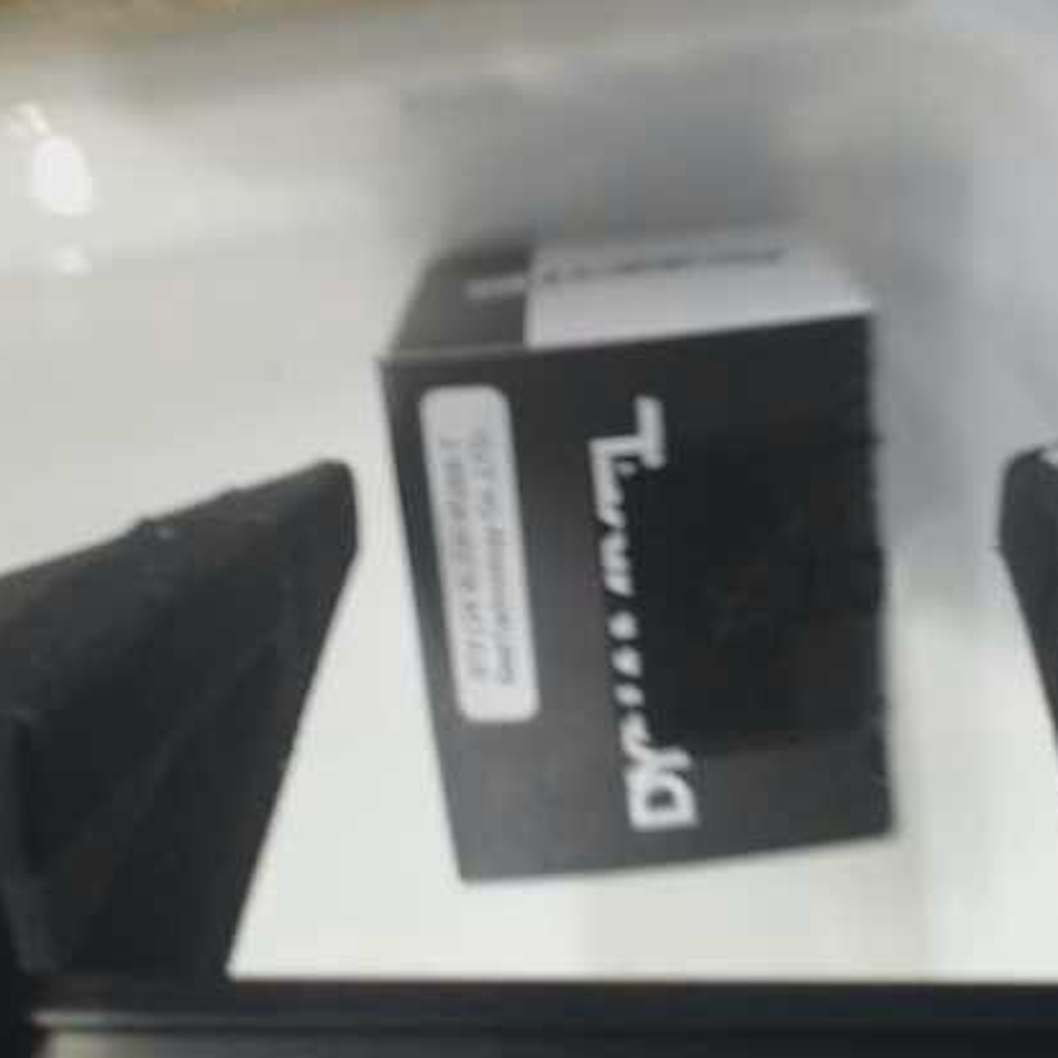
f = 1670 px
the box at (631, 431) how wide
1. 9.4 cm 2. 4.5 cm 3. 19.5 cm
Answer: 2
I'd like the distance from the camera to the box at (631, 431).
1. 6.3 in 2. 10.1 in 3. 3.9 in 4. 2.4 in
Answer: 1
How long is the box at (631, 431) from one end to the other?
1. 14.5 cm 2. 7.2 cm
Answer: 2
